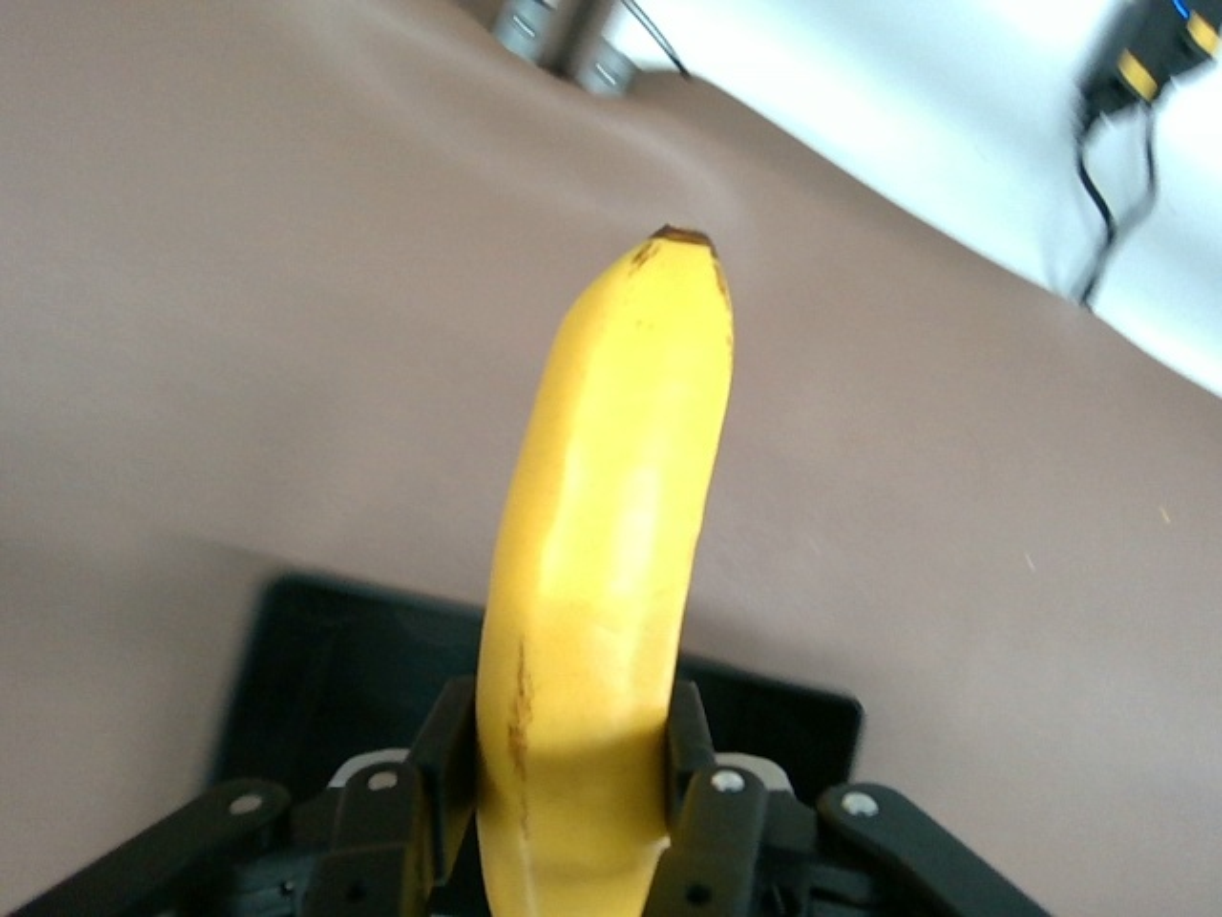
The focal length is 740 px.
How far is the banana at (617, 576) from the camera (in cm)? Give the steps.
Physical size ~ 3.6 cm
Endpoints: (494, 559), (689, 586)
Size in the image = sqrt((689 - 494)**2 + (586 - 559)**2) = 197 px
Distance from the camera = focal length * physical size / size in the image = 740 * 3.6 / 197 = 13.5 cm
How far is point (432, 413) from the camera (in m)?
0.44
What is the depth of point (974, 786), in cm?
55.1
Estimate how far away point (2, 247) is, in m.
0.38
